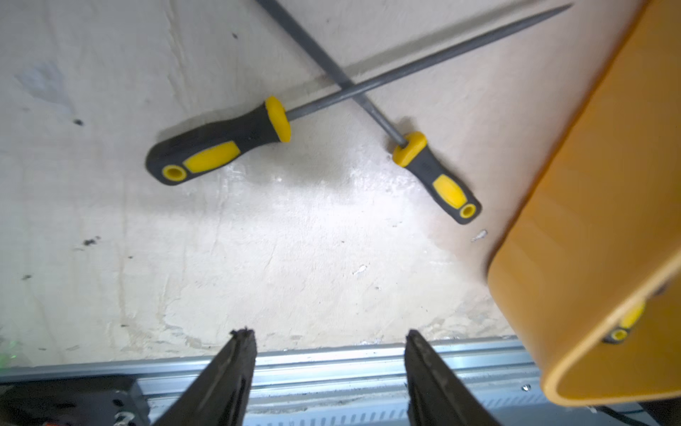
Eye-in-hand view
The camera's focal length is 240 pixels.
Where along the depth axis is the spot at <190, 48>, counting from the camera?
Approx. 8.9cm.
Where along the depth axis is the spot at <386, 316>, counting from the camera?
Approx. 18.2cm.
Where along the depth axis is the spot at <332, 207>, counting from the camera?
Approx. 12.9cm.
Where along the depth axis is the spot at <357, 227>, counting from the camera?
Approx. 13.8cm.
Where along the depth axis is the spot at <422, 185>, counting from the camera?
Approx. 12.9cm.
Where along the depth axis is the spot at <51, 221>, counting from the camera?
Approx. 11.6cm.
